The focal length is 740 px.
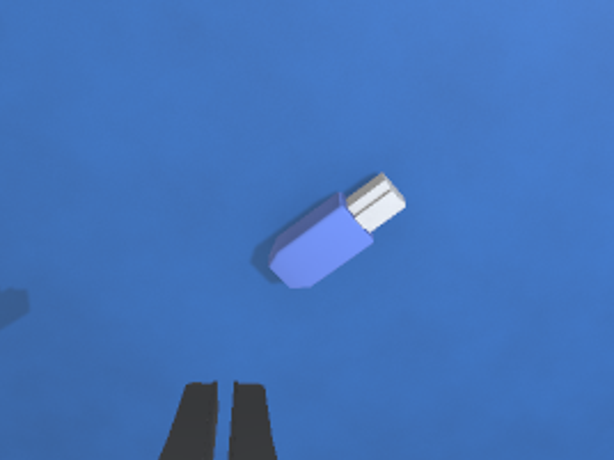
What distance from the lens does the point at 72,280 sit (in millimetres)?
257

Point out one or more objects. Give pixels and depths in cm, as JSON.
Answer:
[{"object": "plug", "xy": [333, 234], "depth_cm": 23.6}]

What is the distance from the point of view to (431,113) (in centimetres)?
23.0

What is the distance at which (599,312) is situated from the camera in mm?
268

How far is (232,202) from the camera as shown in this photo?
0.800 ft

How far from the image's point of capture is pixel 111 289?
25.9cm

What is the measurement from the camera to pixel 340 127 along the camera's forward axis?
0.761 feet
